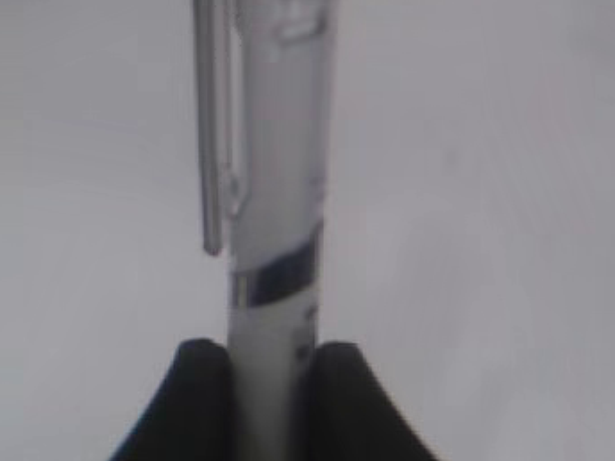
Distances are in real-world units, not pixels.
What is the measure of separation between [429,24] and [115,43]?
0.398 feet

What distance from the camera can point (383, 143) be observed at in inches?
12.47

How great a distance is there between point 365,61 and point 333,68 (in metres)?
0.013

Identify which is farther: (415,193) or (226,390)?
(415,193)

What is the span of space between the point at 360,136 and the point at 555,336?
9.4 centimetres

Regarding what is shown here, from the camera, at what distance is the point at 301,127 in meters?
0.091

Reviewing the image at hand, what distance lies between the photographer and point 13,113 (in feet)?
1.011

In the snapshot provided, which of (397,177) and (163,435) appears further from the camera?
(397,177)

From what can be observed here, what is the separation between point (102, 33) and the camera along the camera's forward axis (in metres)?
0.325

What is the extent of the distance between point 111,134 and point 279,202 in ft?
0.739

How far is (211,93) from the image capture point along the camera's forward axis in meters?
0.315

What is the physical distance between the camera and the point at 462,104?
12.86 inches

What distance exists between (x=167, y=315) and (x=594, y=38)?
0.642ft

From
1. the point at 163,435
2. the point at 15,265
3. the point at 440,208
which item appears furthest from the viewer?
the point at 440,208

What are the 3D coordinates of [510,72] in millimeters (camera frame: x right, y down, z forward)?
(76, -60, 335)

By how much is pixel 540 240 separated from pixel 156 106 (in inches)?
5.61

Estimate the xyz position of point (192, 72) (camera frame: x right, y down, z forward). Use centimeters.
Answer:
(-4.3, -5.9, 32.1)

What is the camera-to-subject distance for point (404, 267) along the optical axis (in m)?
0.298

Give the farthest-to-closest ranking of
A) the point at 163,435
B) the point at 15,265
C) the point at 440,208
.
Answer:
the point at 440,208 > the point at 15,265 > the point at 163,435

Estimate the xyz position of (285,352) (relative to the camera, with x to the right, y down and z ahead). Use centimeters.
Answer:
(-0.3, 1.4, 10.4)

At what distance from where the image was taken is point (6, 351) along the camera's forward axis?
27.3 centimetres

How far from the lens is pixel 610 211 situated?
314 mm

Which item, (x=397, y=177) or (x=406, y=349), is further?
(x=397, y=177)
